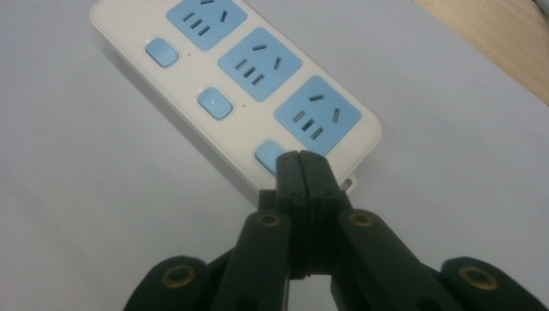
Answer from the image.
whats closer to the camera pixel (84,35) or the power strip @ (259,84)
the power strip @ (259,84)

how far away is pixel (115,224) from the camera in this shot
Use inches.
6.2 in

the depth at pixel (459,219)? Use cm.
16.7 cm

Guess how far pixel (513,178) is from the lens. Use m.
0.175 m

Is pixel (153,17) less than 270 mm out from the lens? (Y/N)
Y

